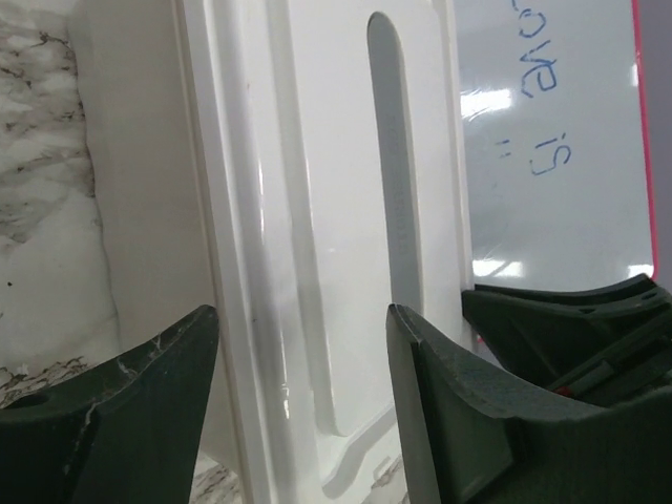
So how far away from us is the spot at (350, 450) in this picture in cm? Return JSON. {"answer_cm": 21}
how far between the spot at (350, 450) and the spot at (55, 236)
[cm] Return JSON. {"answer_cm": 19}
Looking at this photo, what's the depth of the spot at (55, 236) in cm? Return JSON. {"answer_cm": 25}
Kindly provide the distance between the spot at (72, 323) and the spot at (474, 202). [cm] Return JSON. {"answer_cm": 39}
